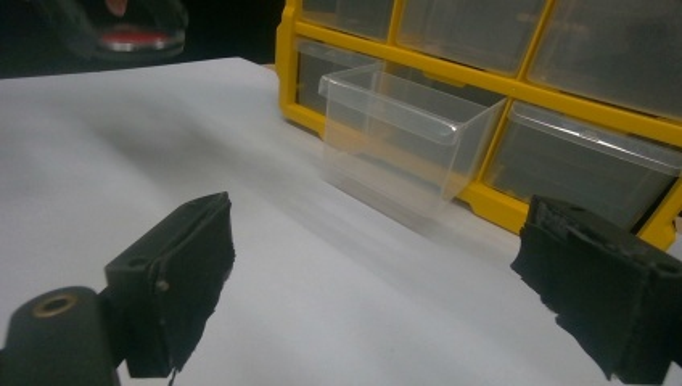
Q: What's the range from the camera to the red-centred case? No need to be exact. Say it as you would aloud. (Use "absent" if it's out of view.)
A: Twenty-one centimetres.
